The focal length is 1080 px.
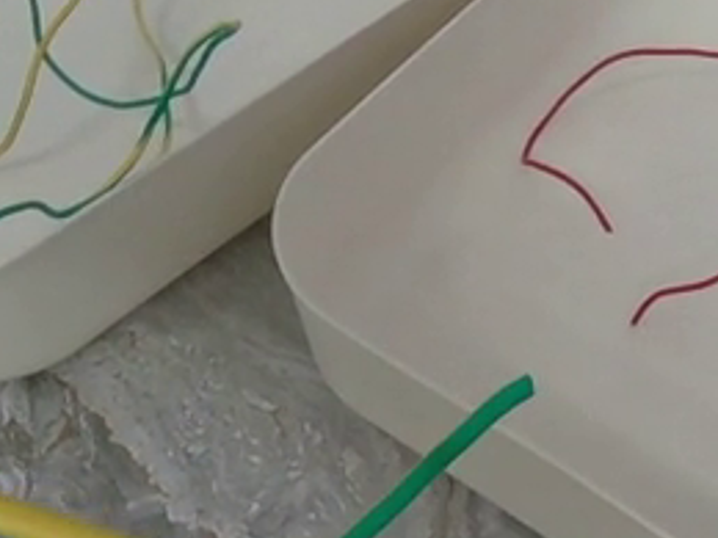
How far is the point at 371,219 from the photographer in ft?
1.42

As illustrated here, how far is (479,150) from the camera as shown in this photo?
471 millimetres

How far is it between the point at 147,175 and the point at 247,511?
121mm

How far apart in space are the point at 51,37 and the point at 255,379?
0.21 meters

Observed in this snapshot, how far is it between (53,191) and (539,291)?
20.6cm

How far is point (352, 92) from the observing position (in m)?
0.44

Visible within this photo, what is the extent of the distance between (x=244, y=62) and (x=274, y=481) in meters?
0.21

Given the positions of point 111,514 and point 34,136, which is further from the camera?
point 34,136

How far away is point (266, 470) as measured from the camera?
0.40 metres

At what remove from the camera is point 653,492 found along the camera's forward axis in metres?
0.38

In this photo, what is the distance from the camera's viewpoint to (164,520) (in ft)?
1.27

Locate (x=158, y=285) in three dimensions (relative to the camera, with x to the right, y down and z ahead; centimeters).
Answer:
(-7.6, 0.8, 43.3)

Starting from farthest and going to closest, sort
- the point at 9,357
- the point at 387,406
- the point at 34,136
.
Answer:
the point at 34,136, the point at 9,357, the point at 387,406

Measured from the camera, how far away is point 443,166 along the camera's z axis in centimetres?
45.9

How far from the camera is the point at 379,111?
40.3 centimetres

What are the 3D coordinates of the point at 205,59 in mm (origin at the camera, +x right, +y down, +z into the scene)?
(-67, -93, 519)

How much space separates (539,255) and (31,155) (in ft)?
0.72

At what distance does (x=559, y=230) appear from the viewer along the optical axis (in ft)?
1.48

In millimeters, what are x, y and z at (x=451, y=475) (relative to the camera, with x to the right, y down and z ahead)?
(34, 76, 391)

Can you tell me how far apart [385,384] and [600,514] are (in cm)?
8.3

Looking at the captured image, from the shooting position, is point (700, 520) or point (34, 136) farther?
point (34, 136)

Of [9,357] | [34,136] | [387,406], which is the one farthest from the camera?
[34,136]
